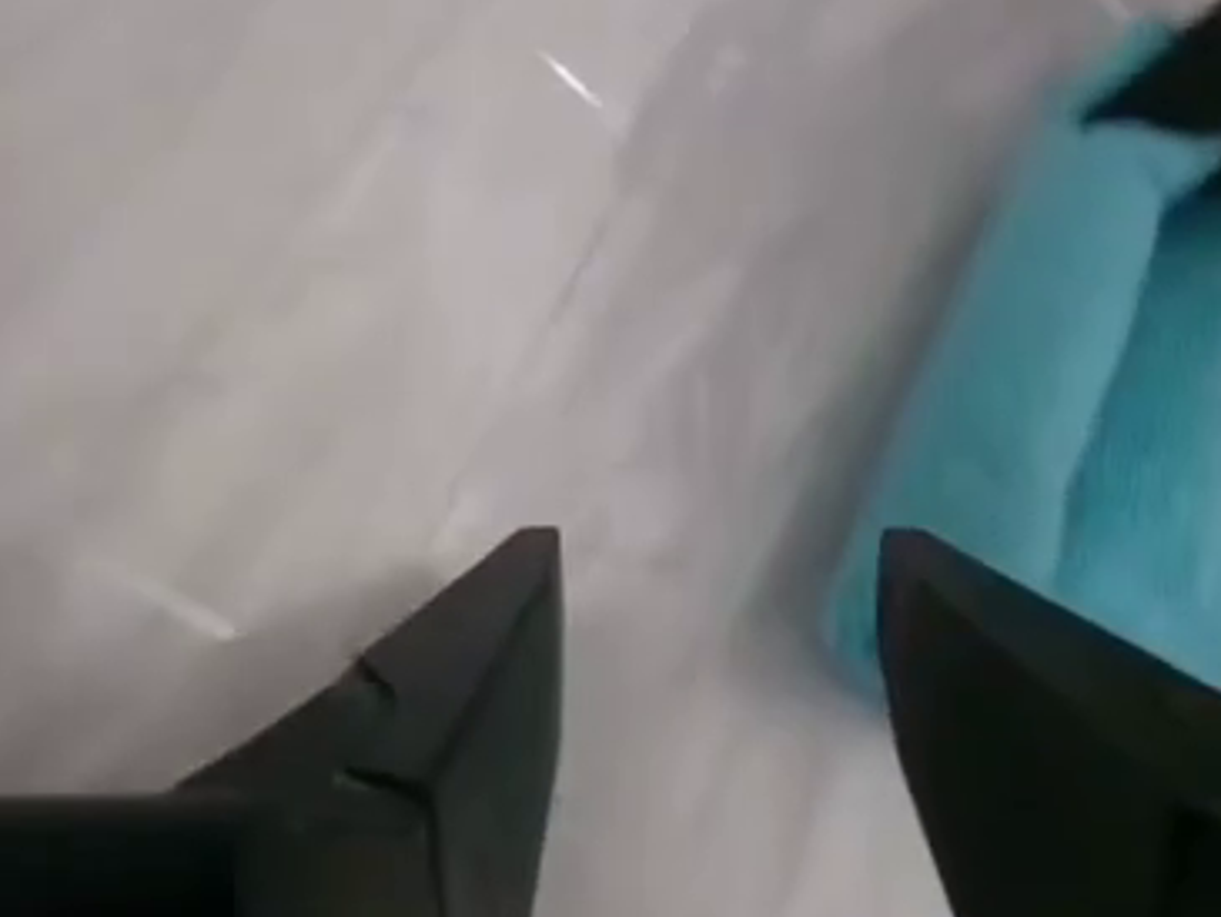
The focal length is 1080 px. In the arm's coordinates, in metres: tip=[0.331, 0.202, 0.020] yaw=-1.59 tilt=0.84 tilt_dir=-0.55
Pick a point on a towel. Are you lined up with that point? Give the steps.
Towel: at (1179, 446)
Spot straight below the gripper: (573, 601)
Error right in the picture: about 0.131 m
Error up in the picture: about 0.039 m
Picture right, in the arm's axes = (cos(yaw), sin(yaw)) = (cos(-1.59), sin(-1.59)) = (-0.019, -1.000)
Picture up, in the arm's axes = (-sin(yaw), cos(yaw)) = (1.000, -0.019)
Move = error right * picture right + error up * picture up = 0.131 * (-0.019, -1.000) + 0.039 * (1.000, -0.019) = (0.037, -0.132) m
Target = tip + move = (0.331, 0.202) + (0.037, -0.132) = (0.368, 0.070) m
Distance to move = sqrt(0.037^2 + (-0.132)^2) = 0.137 m
Lined up (within 0.02 m)? 0.137 >= 0.02, so no
